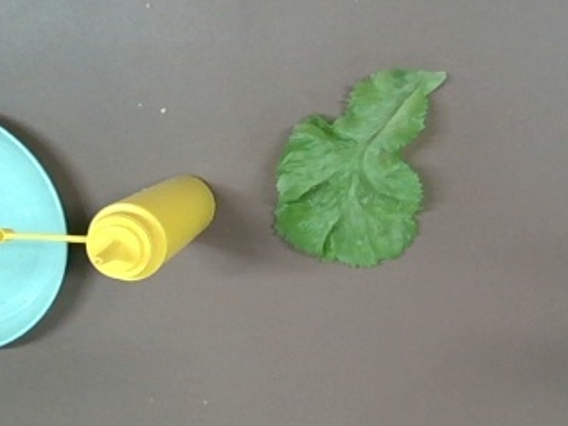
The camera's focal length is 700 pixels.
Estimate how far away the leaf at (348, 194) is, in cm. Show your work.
True span: about 14.2 cm
Opposite edges: (336, 258), (370, 77)
Apparent span = sqrt((370 - 336)^2 + (258 - 77)^2) = 184 px
Depth = focal length * true span / apparent span = 700 * 14.2 / 184 = 54.0 cm
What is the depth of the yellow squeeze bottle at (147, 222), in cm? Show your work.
True span: about 4.5 cm
Opposite edges: (134, 194), (166, 259)
Apparent span = sqrt((166 - 134)^2 + (259 - 194)^2) = 72 px
Depth = focal length * true span / apparent span = 700 * 4.5 / 72 = 43.8 cm
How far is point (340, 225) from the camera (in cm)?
54.1
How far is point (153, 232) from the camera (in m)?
0.41
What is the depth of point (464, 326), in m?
0.56
